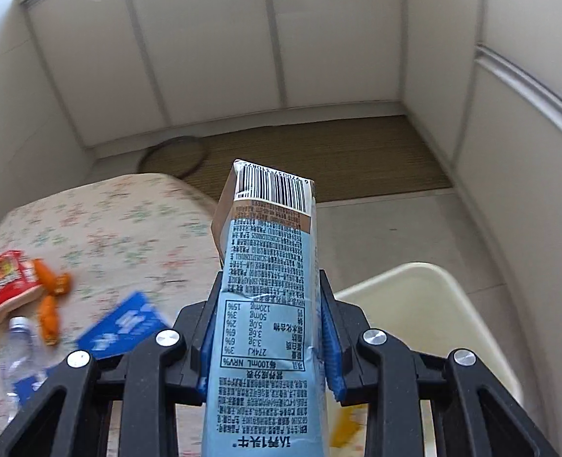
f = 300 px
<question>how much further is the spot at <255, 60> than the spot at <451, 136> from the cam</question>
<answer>Around 6.6 inches</answer>
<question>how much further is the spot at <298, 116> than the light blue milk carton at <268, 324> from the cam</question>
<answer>Around 34.6 inches</answer>
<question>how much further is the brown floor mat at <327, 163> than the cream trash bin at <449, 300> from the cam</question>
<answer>Around 22.1 inches</answer>
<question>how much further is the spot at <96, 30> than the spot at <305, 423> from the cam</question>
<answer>Around 22.9 inches</answer>
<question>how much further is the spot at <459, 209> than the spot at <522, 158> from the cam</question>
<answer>Around 11.7 inches</answer>
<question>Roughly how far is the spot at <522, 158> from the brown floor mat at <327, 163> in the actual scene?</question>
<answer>Around 21.6 inches</answer>
